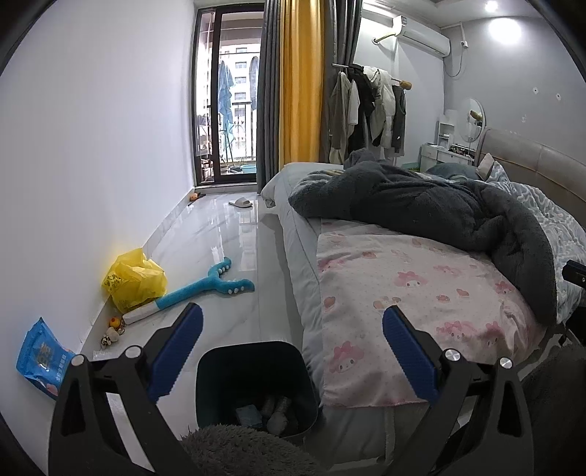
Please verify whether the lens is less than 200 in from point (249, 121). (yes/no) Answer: Yes.
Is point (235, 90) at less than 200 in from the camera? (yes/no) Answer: Yes.
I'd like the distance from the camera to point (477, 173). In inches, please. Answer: It's roughly 49.9 in from the lens.
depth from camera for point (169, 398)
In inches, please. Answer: Somewhere near 20.0 in.
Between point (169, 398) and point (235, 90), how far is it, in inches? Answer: It's about 134.0 in.
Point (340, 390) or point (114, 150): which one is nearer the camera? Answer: It looks like point (340, 390) is nearer.
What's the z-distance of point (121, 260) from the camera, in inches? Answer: That's 31.9 in.
